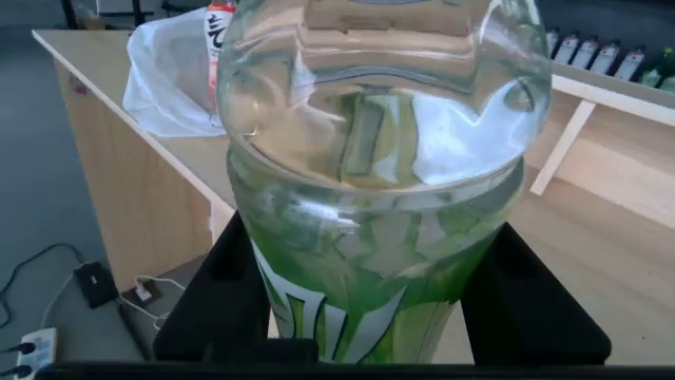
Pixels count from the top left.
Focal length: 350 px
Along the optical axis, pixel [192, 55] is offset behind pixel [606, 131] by 5 inches.
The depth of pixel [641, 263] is 17 inches.
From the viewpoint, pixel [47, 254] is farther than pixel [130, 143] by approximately 16 inches.
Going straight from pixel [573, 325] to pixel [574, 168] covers 23 inches.
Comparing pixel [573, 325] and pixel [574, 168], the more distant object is pixel [574, 168].
